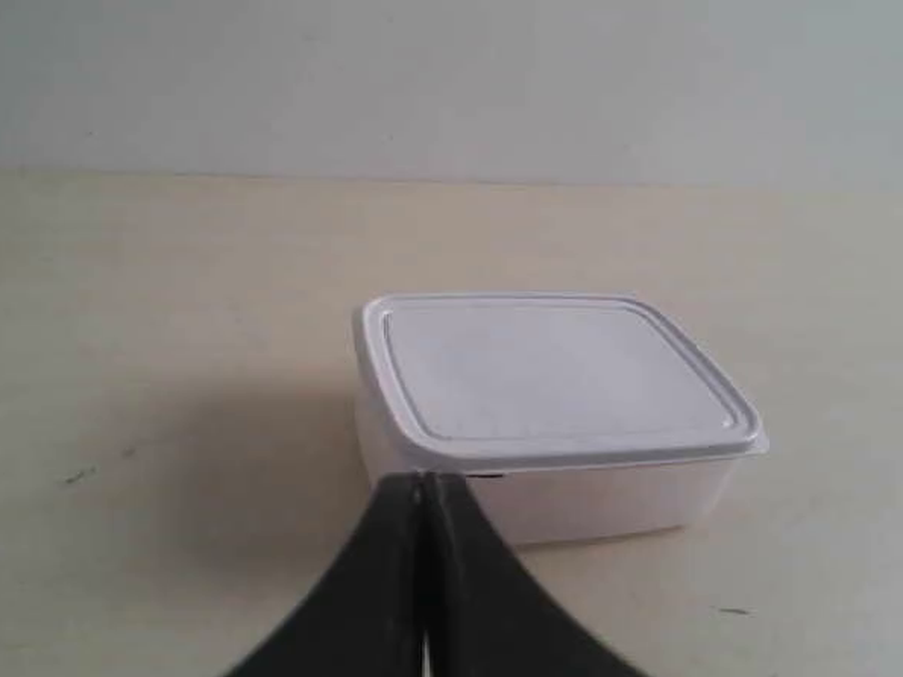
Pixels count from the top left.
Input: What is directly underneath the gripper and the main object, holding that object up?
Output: A light wooden surface
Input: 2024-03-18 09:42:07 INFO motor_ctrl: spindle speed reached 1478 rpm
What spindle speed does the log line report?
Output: 1478 rpm
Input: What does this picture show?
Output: A pale, lidded plastic container sits on a light wooden surface, with dark gripper fingers reaching in from the bottom edge.
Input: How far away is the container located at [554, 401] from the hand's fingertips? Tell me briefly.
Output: Straight-line range from the fingertips to the container located at [554, 401]: 23.6 cm.
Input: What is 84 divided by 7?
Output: 12
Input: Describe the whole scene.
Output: A light wooden-looking surface stretches back to a plain pale grey wall. A rectangular whitish box with a lid rests on it, casting a soft shadow to its left. Dark gripper fingers come into view at the bottom, and the surface has a few small dark marks.
